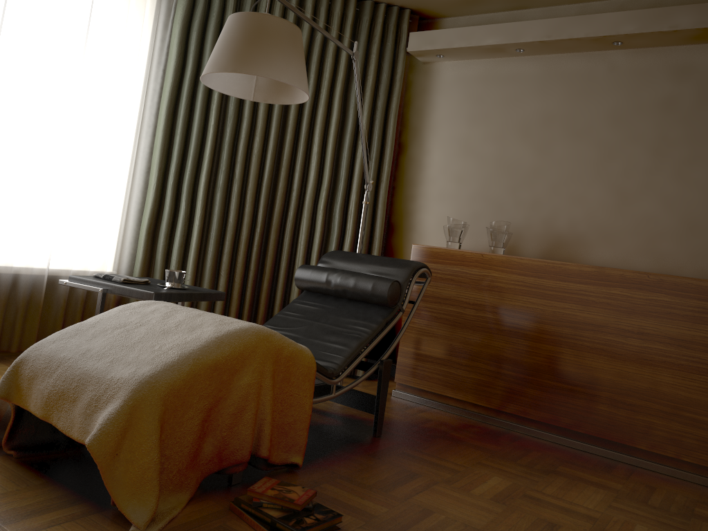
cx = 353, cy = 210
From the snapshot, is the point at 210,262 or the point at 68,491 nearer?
the point at 68,491

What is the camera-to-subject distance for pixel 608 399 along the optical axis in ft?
9.57

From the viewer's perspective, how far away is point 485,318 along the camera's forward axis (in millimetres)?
3306

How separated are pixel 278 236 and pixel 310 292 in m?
0.89

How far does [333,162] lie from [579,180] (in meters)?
1.52

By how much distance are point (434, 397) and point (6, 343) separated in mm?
2313

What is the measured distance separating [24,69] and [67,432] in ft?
7.04

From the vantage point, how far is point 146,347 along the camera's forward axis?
6.19ft

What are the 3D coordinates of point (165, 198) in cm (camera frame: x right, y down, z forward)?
(-116, -8, 377)

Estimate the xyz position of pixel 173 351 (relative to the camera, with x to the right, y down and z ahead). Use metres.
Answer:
(-0.55, 0.43, 1.85)

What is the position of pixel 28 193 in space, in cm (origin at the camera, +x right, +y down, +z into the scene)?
(-172, -9, 323)

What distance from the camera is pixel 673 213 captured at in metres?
3.26

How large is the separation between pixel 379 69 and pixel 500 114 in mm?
860

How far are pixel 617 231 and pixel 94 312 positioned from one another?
3.03 metres

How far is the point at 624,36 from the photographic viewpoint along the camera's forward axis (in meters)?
3.34

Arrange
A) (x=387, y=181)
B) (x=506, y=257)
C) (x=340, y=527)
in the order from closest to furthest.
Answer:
(x=340, y=527) < (x=506, y=257) < (x=387, y=181)

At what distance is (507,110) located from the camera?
3862 millimetres

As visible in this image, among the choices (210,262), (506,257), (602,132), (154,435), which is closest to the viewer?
(154,435)

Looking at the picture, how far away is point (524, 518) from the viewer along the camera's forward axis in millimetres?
2044

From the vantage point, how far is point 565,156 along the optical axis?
362 cm

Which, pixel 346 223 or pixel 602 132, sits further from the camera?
pixel 346 223

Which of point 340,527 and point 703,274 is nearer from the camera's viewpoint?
point 340,527

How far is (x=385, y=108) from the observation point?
4.07 m
